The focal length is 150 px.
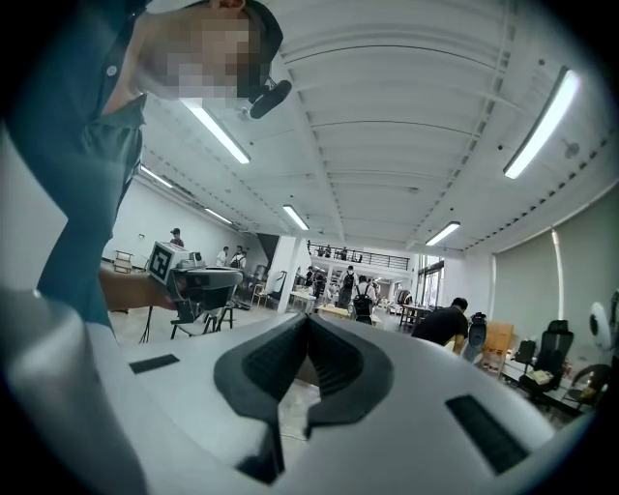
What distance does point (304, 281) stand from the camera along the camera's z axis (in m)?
6.151

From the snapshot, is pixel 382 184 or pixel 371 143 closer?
pixel 371 143

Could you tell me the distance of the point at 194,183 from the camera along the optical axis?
3069mm

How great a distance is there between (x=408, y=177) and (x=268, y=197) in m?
2.799

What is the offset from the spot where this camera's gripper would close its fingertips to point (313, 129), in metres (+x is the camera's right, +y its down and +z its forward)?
(0.045, -1.345, 1.273)

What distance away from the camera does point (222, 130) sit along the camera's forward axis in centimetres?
121.0

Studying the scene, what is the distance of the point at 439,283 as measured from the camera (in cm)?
452.2

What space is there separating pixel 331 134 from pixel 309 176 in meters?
0.860

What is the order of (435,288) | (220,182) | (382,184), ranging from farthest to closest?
(435,288) > (220,182) > (382,184)

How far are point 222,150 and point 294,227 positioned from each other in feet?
10.818

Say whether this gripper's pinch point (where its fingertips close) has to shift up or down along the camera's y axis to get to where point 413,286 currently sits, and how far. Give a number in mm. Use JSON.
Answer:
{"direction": "down", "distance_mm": 2026}

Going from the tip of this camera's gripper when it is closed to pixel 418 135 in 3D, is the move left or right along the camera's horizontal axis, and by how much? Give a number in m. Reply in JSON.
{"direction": "right", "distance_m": 1.101}

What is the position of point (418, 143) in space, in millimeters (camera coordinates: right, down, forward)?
(1145, -1076, 1154)

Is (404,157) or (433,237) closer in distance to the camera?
(404,157)

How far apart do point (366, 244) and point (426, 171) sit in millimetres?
2883

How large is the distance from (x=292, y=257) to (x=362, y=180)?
11.023 ft

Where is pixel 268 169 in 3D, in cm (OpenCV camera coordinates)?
(-70.3, -125.4, 223.2)

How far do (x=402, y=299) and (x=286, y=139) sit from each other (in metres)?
8.256

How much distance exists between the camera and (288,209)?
284.5 centimetres

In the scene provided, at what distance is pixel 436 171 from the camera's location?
4.504 feet

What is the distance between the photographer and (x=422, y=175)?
1527mm

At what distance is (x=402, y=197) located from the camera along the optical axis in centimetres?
208.5

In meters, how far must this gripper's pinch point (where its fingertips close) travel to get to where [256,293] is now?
5.020

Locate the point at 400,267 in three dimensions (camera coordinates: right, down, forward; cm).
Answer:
(465.5, 117.0, 677.6)

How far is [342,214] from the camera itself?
126.23 inches

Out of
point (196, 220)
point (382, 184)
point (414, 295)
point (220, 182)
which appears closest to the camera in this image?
point (382, 184)

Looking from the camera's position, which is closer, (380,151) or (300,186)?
(380,151)
